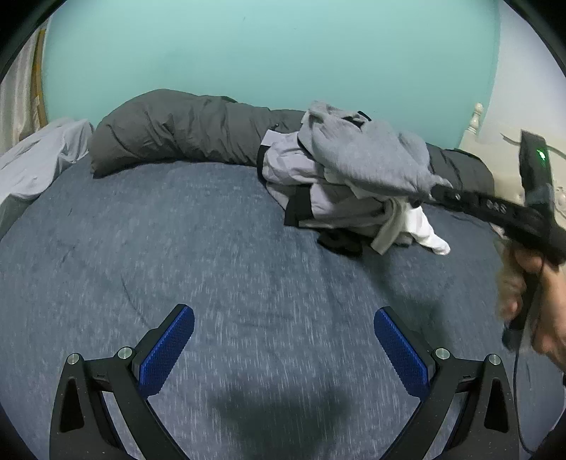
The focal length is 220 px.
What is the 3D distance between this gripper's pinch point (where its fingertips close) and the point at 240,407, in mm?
214

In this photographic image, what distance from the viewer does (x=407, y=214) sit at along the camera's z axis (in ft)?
1.678

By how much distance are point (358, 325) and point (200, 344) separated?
0.851ft

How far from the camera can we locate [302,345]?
30.6 cm

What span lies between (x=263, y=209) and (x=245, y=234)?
10.5 cm

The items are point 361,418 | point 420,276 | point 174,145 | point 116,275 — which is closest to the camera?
point 361,418

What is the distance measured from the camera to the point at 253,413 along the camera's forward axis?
21.9cm

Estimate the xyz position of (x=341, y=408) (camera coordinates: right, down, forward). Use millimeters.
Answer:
(83, 239, 235)

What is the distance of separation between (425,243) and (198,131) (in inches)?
29.79

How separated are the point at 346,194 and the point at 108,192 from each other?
2.138 ft

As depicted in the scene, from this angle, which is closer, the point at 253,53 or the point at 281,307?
the point at 281,307

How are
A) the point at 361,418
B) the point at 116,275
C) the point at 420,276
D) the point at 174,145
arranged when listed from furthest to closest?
the point at 174,145 → the point at 420,276 → the point at 116,275 → the point at 361,418

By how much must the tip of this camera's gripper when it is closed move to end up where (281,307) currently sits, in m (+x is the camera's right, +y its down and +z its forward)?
(-0.004, 0.076, 0.219)

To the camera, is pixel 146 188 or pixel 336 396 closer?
pixel 336 396

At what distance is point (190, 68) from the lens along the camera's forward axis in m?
0.594

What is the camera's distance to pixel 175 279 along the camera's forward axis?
1.134ft

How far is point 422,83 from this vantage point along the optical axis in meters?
0.675

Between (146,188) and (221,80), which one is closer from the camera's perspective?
(146,188)

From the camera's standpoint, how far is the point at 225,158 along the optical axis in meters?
0.640

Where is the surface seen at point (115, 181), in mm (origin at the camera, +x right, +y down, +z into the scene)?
(-526, -184, 518)

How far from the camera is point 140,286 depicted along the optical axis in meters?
0.316

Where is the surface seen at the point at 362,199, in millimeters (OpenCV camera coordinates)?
(173, -90, 452)

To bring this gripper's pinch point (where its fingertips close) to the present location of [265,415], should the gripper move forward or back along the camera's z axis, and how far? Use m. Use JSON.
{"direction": "forward", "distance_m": 0.088}

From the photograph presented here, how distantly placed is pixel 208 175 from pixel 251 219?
0.227m

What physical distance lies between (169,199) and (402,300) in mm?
592

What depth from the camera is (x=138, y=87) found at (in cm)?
57.5

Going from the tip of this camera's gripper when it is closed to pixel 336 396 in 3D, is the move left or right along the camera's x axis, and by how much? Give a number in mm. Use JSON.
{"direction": "right", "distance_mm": 77}
